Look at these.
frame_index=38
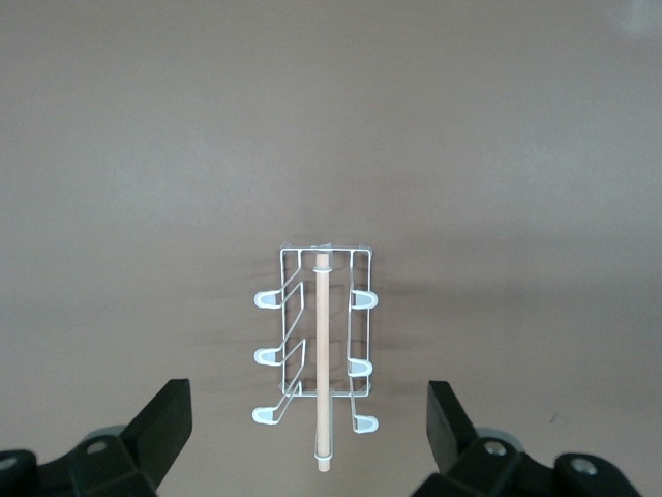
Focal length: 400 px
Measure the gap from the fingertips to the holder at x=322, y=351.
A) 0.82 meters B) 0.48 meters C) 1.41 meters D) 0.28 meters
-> D) 0.28 meters
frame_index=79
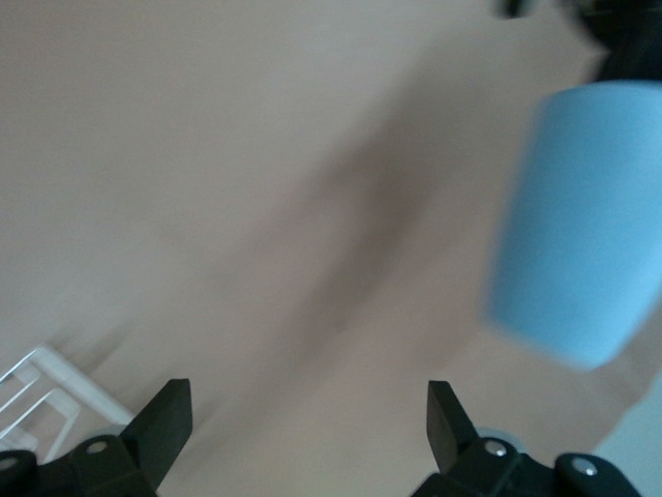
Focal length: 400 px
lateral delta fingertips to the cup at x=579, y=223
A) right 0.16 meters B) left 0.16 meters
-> A) right 0.16 meters
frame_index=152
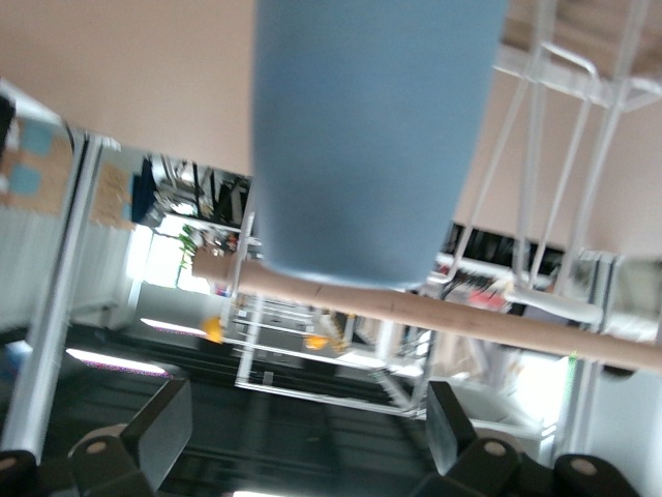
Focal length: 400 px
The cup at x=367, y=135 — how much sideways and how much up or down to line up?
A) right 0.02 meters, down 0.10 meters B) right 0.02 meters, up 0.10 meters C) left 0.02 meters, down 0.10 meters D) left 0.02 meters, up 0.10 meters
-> B) right 0.02 meters, up 0.10 meters
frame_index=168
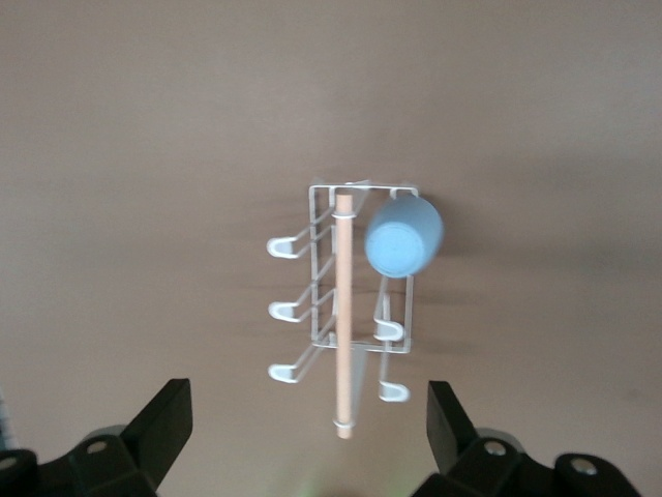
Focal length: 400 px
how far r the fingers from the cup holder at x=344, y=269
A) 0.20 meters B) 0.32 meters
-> A) 0.20 meters
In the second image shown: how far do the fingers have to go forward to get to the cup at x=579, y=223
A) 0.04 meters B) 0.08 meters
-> B) 0.08 meters
